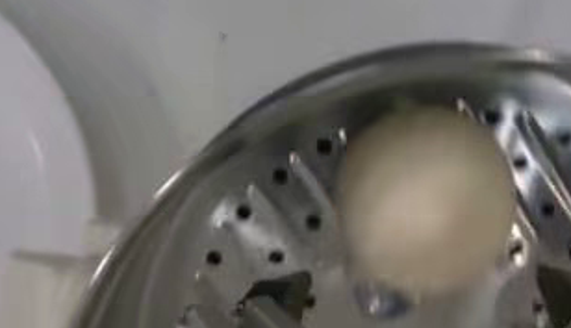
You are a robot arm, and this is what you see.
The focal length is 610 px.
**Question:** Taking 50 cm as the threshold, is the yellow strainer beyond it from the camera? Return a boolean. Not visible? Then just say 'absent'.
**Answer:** absent

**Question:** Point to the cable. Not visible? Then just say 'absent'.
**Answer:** absent

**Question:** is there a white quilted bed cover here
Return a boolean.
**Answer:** false

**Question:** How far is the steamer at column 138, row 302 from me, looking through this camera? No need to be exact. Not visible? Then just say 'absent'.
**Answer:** 27 cm

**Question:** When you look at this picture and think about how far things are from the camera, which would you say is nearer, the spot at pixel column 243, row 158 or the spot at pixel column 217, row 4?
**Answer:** the spot at pixel column 243, row 158

